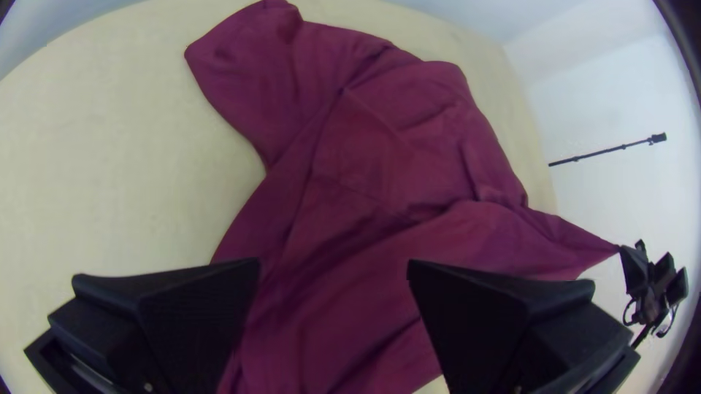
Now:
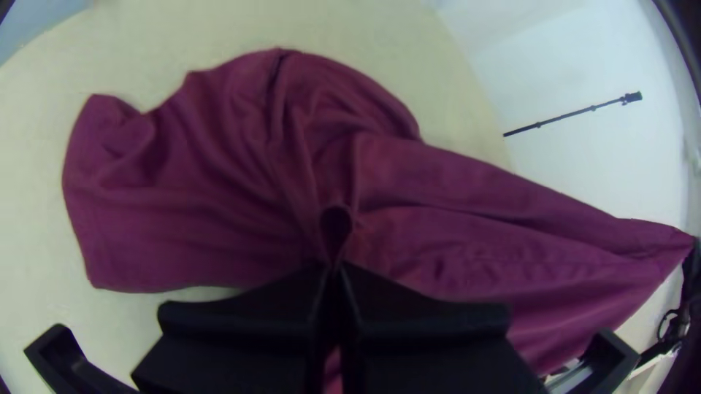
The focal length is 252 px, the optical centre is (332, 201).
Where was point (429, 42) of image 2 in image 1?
[502, 75]
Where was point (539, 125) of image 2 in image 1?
[576, 159]
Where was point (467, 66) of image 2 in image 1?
[526, 97]
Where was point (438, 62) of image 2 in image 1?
[507, 91]
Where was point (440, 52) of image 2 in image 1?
[509, 83]
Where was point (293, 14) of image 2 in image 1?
[428, 41]
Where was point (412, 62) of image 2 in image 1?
[492, 88]
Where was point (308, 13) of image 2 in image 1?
[436, 42]
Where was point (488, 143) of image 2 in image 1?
[538, 158]
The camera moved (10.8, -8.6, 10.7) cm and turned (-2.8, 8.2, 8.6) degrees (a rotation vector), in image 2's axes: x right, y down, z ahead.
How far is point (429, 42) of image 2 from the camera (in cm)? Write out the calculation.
Same point in image 1: (502, 75)
Lens distortion: too large to triangulate
Depth: about 35.8 cm
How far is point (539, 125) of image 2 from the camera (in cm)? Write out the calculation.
Same point in image 1: (576, 159)
Lens distortion: too large to triangulate
Depth: about 82.5 cm
